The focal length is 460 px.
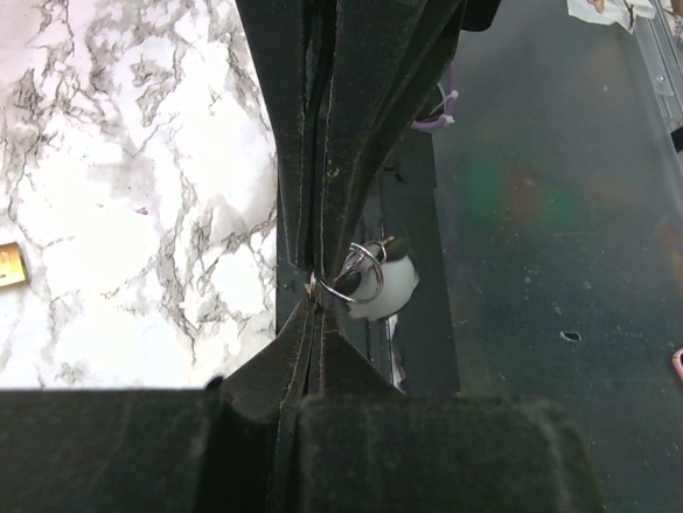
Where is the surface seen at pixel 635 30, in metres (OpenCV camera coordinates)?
(0.444, -0.340, 0.687)

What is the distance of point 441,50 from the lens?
4.77 inches

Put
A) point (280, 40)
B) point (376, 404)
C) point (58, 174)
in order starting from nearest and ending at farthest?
point (376, 404)
point (280, 40)
point (58, 174)

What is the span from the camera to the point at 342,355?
9.8 centimetres

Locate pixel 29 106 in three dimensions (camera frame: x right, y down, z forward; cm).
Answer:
(-24.9, -11.9, 35.9)

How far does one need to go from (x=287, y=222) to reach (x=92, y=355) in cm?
26.3

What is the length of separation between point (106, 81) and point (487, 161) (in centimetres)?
37.9

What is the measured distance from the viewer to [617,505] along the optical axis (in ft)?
1.326

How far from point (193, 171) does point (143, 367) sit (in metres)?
0.165

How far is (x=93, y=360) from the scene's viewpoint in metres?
0.312

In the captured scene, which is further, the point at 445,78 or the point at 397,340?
the point at 445,78

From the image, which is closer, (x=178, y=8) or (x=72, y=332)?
(x=72, y=332)

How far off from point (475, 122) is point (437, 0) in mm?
452

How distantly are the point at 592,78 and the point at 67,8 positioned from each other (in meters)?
0.620

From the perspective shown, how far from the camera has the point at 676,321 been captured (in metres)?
0.506

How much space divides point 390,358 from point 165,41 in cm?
35.3

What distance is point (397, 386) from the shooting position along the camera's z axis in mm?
376

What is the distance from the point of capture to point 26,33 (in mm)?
379

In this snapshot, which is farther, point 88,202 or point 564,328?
point 564,328

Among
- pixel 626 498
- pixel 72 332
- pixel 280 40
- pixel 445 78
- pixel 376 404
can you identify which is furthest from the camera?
pixel 445 78

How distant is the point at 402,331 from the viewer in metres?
0.395

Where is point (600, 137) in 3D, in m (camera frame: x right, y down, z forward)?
(0.327, -0.150, 0.575)

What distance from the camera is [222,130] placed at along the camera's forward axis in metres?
0.408
